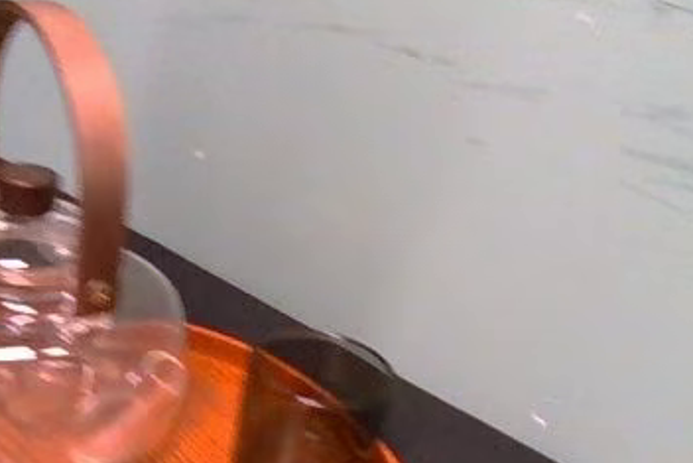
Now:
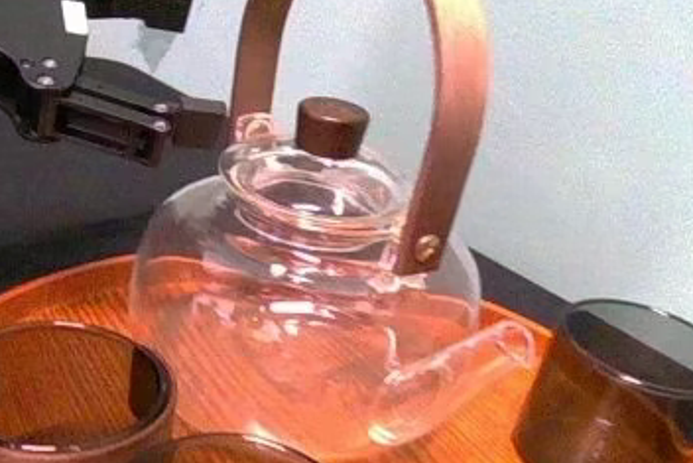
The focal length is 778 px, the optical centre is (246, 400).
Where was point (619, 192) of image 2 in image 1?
[345, 231]
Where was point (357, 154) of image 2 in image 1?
[57, 211]
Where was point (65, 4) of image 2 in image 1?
out of view
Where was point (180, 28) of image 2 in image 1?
out of view
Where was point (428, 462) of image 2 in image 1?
out of view
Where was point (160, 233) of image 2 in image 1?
out of view
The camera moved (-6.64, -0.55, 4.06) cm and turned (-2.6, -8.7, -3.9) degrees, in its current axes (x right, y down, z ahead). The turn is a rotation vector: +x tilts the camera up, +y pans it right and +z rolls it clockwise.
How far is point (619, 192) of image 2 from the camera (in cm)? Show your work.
Match in image 1: (345, 231)
Lens distortion: small
Without the rotation = (345, 231) rotated by (2.6, 8.7, 3.9) degrees = (483, 199)
Shift in x = 483 - 619 = -136 px
Pixels from centre = 483 - 246 = 237 px
Depth = (focal length × move right - pixels from centre × move ahead) / shift = (778 × (-6.64) - 237 × 4.06) / (-136) = (-5165.92 - 962.22) / (-136) = -6128.14 / (-136) = 45.1 cm
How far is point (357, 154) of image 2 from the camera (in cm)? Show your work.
Match in image 1: (57, 211)
Lens distortion: small
Without the rotation = (57, 211) rotated by (2.6, 8.7, 3.9) degrees = (191, 170)
Shift in x = 191 - 357 = -166 px
Pixels from centre = 191 - 246 = -55 px
Depth = (focal length × move right - pixels from centre × move ahead) / shift = (778 × (-6.64) - (-55) × 4.06) / (-166) = (-5165.92 - (-223.3)) / (-166) = -4942.62 / (-166) = 29.8 cm
